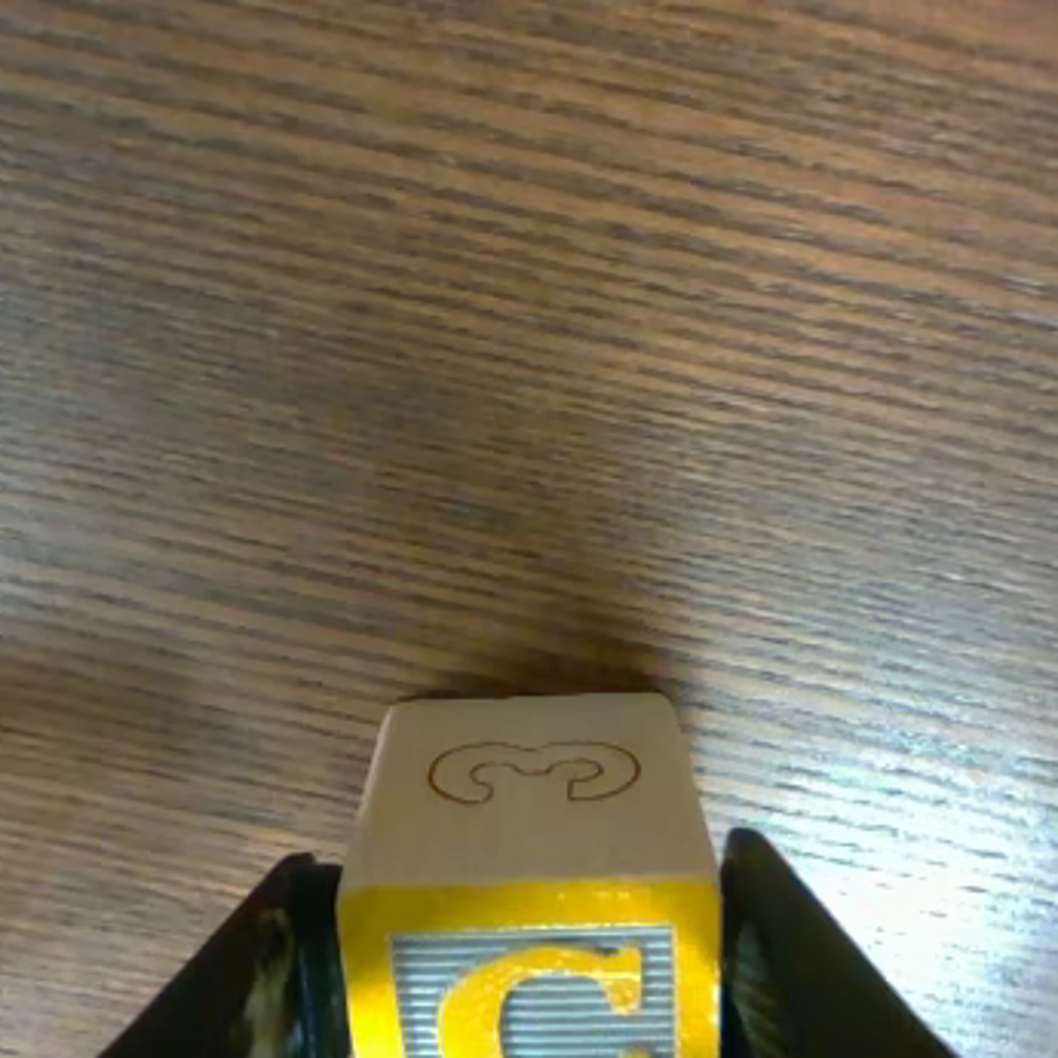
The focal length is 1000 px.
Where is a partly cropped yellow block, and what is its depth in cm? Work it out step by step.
Pixel: (532, 872)
Edge pixels: (341, 900), (719, 900)
Size in pixels = 719 - 341 = 378 px
Physical size: about 2.9 cm
Distance from the camera = focal length * physical size / size in pixels = 1000 * 2.9 / 378 = 7.7 cm
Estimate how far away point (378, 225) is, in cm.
9.0
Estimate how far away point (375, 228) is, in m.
0.090
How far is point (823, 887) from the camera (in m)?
0.111
